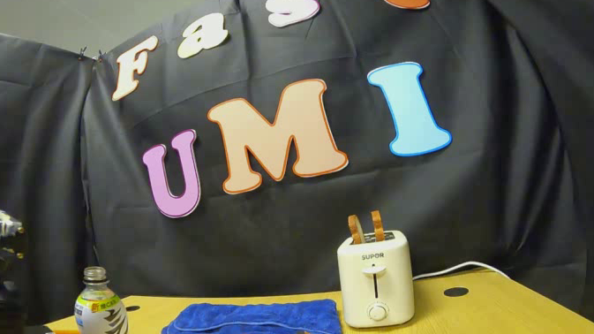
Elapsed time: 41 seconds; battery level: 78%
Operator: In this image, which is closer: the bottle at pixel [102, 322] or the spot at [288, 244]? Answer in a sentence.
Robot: Of the bottle at pixel [102, 322] and the spot at [288, 244], nearest the camera position is the bottle at pixel [102, 322].
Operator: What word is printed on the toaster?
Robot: SUPOR
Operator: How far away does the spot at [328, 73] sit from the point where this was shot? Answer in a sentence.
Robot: Along the camera's viewing axis, the spot at [328, 73] is 85 cm out.
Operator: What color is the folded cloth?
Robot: Dark blue
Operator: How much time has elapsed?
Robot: The elapsed time is 41 seconds.
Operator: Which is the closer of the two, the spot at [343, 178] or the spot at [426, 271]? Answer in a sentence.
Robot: From the camera's viewpoint, the closer of the spot at [343, 178] and the spot at [426, 271] is the spot at [426, 271].
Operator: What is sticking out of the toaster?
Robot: Two brown, bread-like slices
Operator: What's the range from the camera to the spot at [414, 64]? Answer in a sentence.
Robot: The camera is separated from the spot at [414, 64] by 74 cm.
